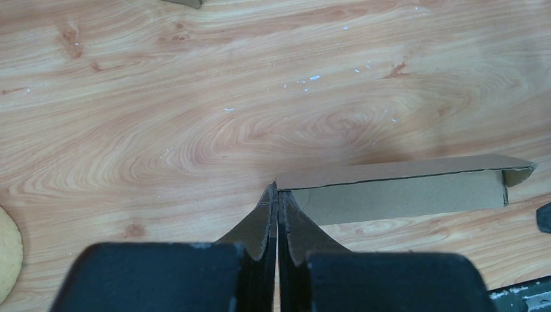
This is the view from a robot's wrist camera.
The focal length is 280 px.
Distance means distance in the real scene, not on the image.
Query: Quick check: how far is point (354, 227) from point (230, 158)?
Result: distance from point (354, 227) to point (230, 158) is roughly 119 mm
Query: What's the camera depth reading for point (427, 17)?
Result: Point (427, 17) sits 252 mm from the camera.
Query: Taking 100 mm as the threshold, is point (102, 132) beyond it from the camera? (yes/no)
Result: yes
Query: point (230, 158) further than 400 mm from cam
(yes/no)
Result: no
Query: Where along the depth axis is point (522, 162), counting from the camera?
Result: The distance between the lens and point (522, 162) is 138 mm.
Query: What's the camera depth reading for point (151, 73)?
Result: Point (151, 73) appears at a camera distance of 237 mm.
Query: Depth to point (354, 227), please.
Result: The estimated depth of point (354, 227) from the camera is 236 mm.
Query: Is distance camera to point (525, 28) smaller than 200 mm? (yes/no)
Result: no
